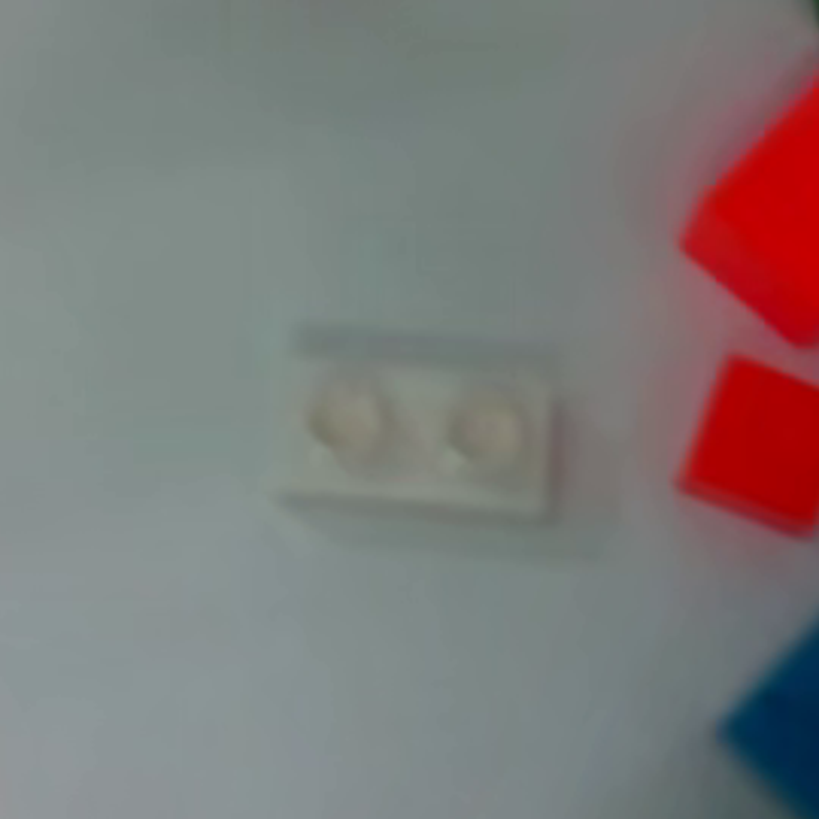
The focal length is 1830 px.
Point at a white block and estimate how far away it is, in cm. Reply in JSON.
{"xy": [398, 429], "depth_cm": 21.2}
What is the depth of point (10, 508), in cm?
21.6
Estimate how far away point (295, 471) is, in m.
0.21
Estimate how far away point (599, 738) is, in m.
0.21
